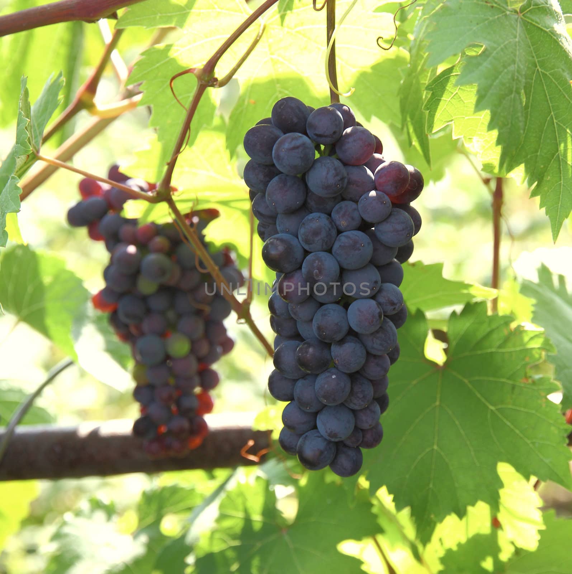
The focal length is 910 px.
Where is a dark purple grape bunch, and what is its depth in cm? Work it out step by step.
Location: (330, 275)
Edge pixels: (324, 108), (341, 476)
Size in the image = √((341 - 324)² + (476 - 108)²) = 368 px
Physical size ≈ 17.0 cm
Depth = focal length × physical size / size in the image = 910 × 17.0 / 368 = 42.0 cm
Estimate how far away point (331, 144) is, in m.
0.42
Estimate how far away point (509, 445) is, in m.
0.54
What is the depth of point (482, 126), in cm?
46.9
